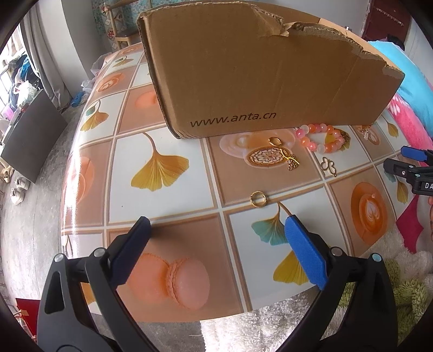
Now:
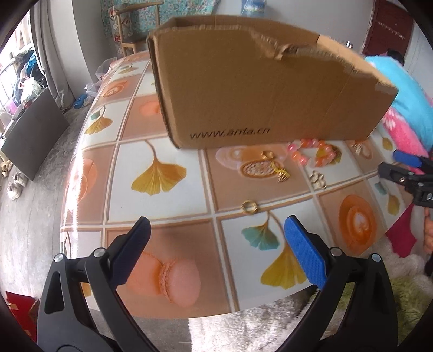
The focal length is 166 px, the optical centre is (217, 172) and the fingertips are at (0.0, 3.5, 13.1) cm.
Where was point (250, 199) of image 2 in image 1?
[259, 189]
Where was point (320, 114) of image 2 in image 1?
[327, 99]
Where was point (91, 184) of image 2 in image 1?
[89, 183]
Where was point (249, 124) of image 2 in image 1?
[254, 109]
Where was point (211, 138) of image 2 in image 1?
[214, 125]
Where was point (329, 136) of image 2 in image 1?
[337, 121]
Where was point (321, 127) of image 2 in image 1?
[328, 112]
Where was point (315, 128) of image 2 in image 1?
[323, 113]
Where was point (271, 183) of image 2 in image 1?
[280, 172]
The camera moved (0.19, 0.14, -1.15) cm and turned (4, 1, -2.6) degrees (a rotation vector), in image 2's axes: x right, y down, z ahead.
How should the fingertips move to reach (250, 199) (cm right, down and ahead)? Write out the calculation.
Same point in image 1: (259, 189)
Lens distortion: small
With the camera's turn undone = (259, 189) rotated by (-4, -1, 2.6) degrees = (255, 203)
Shift in x = 255 - 250 = 5 px, too small to triangulate
Depth ≈ 13.9 cm
Right of the camera = (x - centre x) · depth / focal length = (250 - 217) · 13.9 / 166 = 2.8 cm
Down from the camera = (y - centre y) · depth / focal length = (199 - 172) · 13.9 / 166 = 2.3 cm
From the fingertips = (right, down, depth) - fingertips = (2.8, 2.3, 13.9) - (0.0, 3.5, 13.1) = (2.8, -1.2, 0.8) cm
Between the fingers? maybe
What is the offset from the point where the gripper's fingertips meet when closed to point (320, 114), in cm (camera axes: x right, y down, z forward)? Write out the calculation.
Same point in image 1: (327, 99)
Lens distortion: too large to triangulate
Depth ≈ 14.1 cm
Right of the camera ≈ 10.6 cm
Down from the camera ≈ -5.9 cm
From the fingertips = (right, down, depth) - fingertips = (10.6, -5.9, 14.1) - (0.0, 3.5, 13.1) = (10.6, -9.4, 1.0) cm
Between the fingers? no
